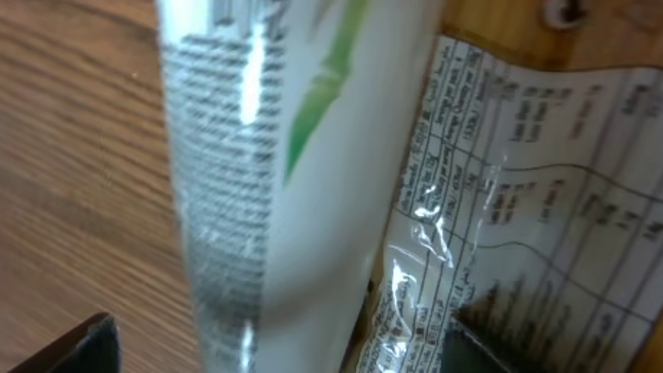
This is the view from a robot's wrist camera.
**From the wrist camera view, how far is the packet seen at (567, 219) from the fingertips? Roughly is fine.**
2 inches from the fingertips.

